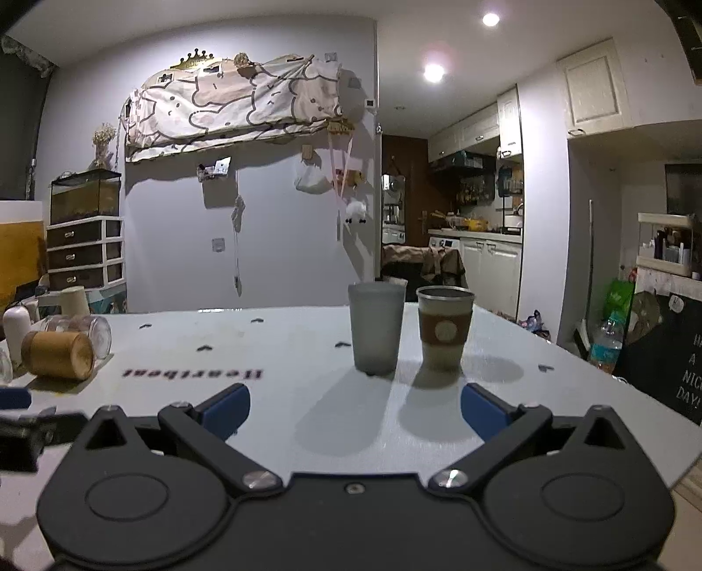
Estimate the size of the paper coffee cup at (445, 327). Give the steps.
Actual size ≈ 12.3 cm
Edges: (445, 286), (445, 370)
Size in pixels = 370 - 286 = 84 px
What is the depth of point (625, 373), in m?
1.12
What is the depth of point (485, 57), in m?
1.42
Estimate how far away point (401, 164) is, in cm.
340.5
